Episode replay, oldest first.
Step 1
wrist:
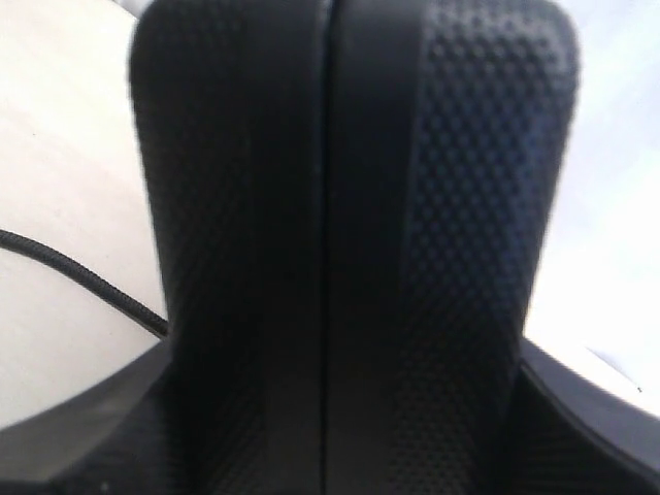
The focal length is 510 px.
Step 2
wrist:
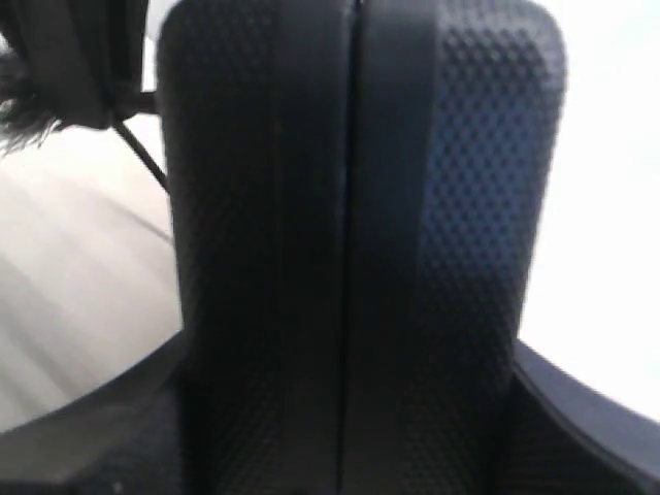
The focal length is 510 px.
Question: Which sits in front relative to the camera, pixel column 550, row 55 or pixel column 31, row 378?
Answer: pixel column 550, row 55

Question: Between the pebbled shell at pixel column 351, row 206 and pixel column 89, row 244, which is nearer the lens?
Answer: pebbled shell at pixel column 351, row 206

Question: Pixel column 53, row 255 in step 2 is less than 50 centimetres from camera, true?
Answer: yep

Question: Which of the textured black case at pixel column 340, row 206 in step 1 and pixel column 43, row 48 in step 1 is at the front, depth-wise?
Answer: textured black case at pixel column 340, row 206 in step 1

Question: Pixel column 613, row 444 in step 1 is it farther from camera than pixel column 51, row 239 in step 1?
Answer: nope

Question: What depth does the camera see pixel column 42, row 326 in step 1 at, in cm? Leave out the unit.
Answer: 23.4

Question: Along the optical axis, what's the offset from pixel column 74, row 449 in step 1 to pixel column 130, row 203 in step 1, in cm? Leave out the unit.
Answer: 27.0

